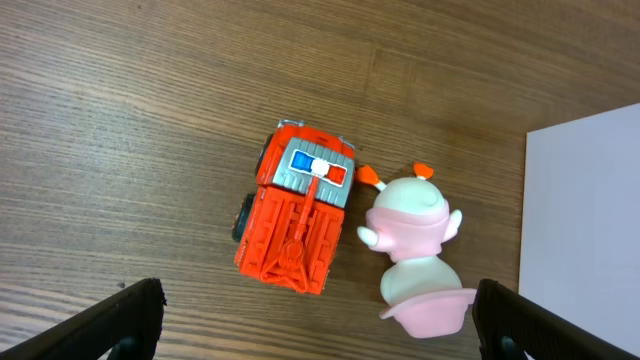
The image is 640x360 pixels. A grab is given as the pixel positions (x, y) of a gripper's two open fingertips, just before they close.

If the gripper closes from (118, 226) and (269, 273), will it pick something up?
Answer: No

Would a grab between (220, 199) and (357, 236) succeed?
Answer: Yes

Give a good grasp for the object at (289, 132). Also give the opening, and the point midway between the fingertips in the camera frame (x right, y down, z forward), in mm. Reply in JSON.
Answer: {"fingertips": [[236, 178], [352, 217]], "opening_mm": 73, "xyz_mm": [-15, 11, 193]}

